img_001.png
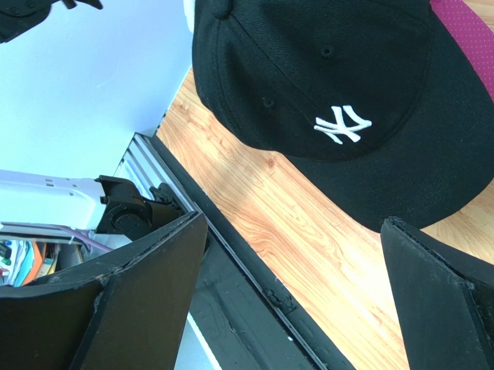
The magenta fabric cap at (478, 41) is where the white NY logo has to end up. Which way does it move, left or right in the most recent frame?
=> Right
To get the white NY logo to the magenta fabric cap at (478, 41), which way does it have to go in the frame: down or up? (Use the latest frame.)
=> Up
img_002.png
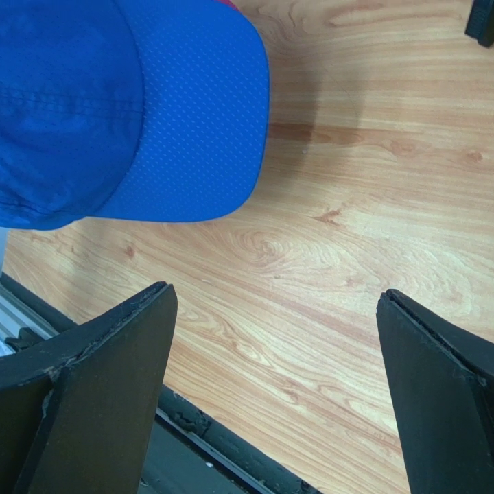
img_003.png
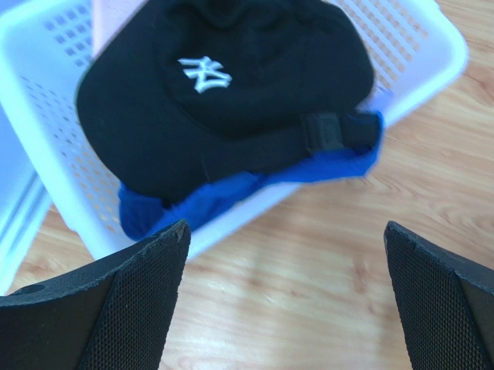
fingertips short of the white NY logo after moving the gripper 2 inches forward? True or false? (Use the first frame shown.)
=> True
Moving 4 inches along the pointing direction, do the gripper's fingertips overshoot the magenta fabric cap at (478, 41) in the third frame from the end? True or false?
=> False
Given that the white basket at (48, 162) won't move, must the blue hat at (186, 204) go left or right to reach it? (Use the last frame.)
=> Left
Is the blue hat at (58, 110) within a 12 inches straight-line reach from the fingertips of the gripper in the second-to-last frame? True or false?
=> True
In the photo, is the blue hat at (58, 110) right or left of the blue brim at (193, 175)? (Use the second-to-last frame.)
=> Left
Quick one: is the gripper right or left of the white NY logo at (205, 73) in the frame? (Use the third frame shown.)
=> Right
